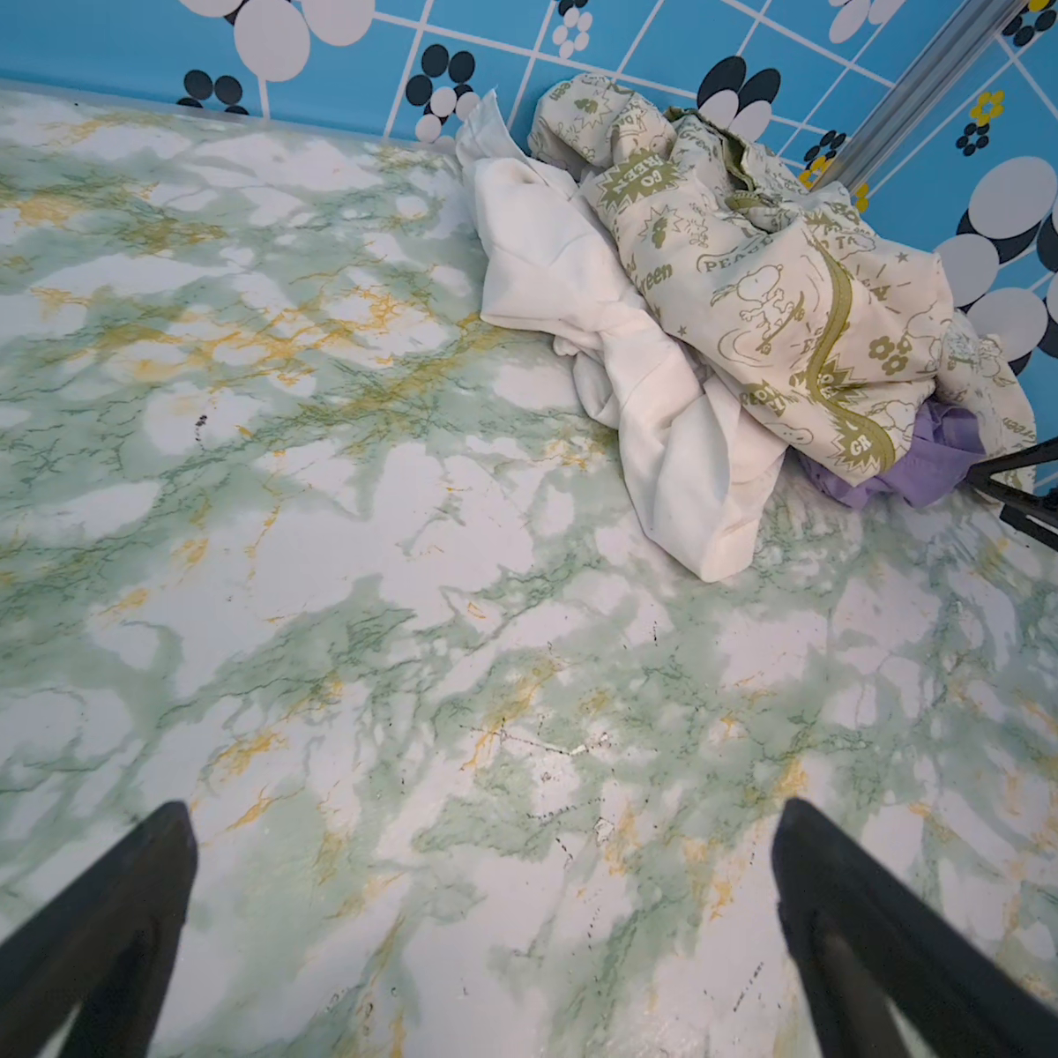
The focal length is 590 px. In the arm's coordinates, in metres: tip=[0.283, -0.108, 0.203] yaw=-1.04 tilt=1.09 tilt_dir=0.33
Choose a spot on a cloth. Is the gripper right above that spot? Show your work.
Cloth: pixel (700, 457)
Going straight down, the gripper lands at: (311, 886)
Error right in the picture ≈ 0.211 m
Error up in the picture ≈ 0.221 m
Picture right, in the arm's axes = (cos(yaw), sin(yaw)) = (cos(-1.04), sin(-1.04)) = (0.506, -0.862)
Picture up, in the arm's axes = (-sin(yaw), cos(yaw)) = (0.862, 0.506)
Move = error right * picture right + error up * picture up = 0.211 * (0.506, -0.862) + 0.221 * (0.862, 0.506) = (0.297, -0.070) m
New position = tip + move = (0.283, -0.108) + (0.297, -0.070) = (0.580, -0.178) m
Length of the move = sqrt(0.297^2 + (-0.070)^2) = 0.305 m
Lined up (within 0.02 m)? 0.305 >= 0.02, so no
